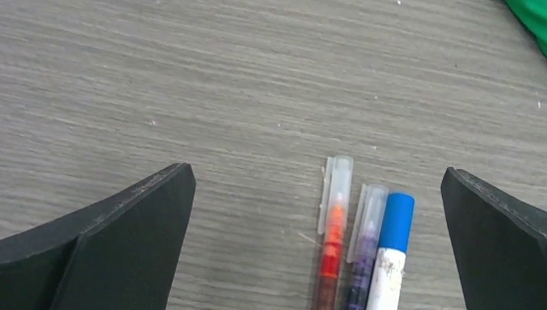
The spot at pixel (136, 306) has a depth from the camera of 0.112 meters.
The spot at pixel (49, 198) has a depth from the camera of 0.230 meters.
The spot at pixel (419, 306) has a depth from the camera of 0.221 meters.
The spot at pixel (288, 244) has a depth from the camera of 0.228 meters.
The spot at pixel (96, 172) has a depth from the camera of 0.236 meters.
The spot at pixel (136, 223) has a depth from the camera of 0.111 meters.
